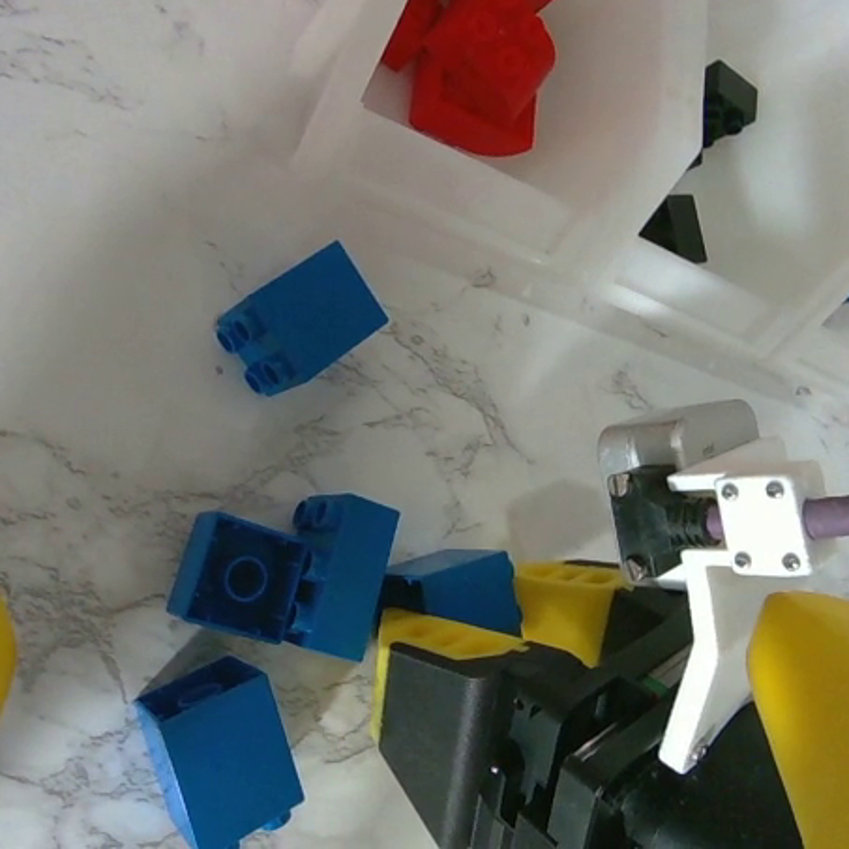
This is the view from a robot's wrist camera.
How far away does the blue brick at (255, 581) sit from the point where this was shot? Reply in plain English.
=> I'd estimate 21.9 centimeters.
How long does the blue lego at (319, 310) measure from end to end? Reply in plain English.
=> I'd say 4.7 centimeters.
Would the blue lego at (319, 310) go between two walls 1 centimeter apart? Reply YES or NO.
=> NO.
camera to the blue lego at (319, 310) distance pls
Reply in plain English.
=> 23.0 centimeters from the camera.
what's the real distance the blue brick at (255, 581) to the blue lego at (319, 310)
Reply in plain English.
=> That's roughly 8.5 centimeters.
